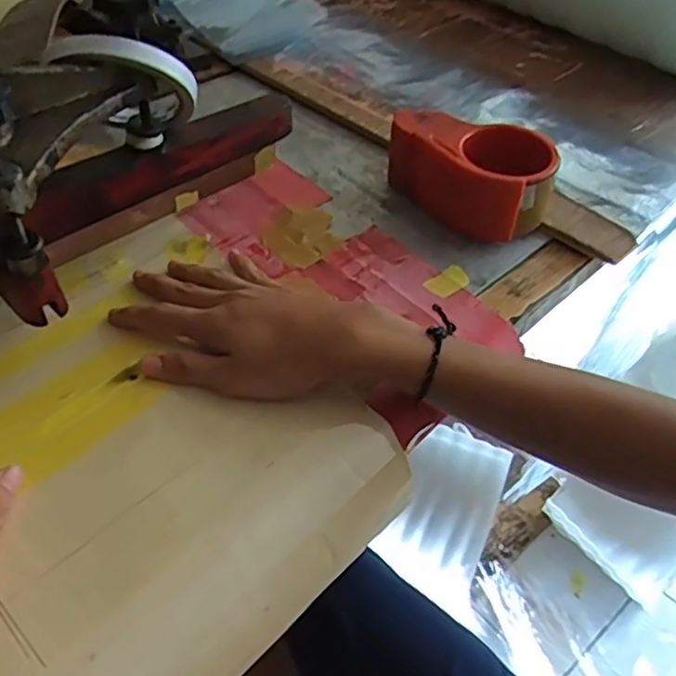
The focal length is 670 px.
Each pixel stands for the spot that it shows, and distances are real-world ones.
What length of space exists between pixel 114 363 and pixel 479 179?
29.4 cm

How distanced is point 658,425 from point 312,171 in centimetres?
35.5

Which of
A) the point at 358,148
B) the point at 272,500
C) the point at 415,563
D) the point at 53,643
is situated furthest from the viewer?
the point at 415,563

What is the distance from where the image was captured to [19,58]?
45.6 centimetres

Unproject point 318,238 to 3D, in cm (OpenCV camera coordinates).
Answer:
(-1.6, -7.9, 52.6)

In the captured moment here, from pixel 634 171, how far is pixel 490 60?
0.771ft

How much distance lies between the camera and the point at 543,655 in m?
1.188

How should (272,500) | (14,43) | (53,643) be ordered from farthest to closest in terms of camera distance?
(14,43), (272,500), (53,643)

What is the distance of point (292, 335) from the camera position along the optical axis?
1.282 ft

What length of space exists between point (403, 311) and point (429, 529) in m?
0.896

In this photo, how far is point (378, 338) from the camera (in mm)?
380

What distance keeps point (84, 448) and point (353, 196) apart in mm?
306

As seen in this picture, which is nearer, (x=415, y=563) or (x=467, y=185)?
(x=467, y=185)

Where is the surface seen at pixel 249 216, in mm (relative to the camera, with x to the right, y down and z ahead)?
(-72, -98, 540)

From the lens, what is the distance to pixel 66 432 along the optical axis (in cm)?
39.5

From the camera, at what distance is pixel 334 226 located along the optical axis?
1.775 ft

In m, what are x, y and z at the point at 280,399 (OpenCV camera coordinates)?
(-0.034, 0.037, 0.394)

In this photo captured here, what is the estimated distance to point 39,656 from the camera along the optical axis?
30.6 centimetres

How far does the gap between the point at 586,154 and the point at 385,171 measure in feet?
0.630

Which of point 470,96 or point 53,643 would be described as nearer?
point 53,643

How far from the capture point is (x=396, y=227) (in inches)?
21.37

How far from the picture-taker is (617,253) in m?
0.523
